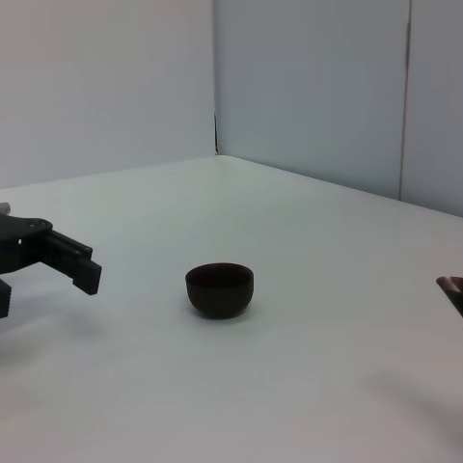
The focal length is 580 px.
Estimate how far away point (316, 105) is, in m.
0.806
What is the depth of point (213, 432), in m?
0.310
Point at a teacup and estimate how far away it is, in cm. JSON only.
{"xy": [219, 288], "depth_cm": 41.4}
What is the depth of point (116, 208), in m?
0.730
